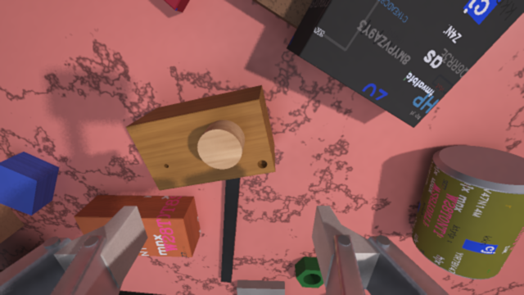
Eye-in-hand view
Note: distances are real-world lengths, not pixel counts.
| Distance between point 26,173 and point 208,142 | 0.231 m |
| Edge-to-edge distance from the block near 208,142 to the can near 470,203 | 0.148 m |
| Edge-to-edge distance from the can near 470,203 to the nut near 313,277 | 0.116 m |
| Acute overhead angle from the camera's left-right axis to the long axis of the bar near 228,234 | 83° |
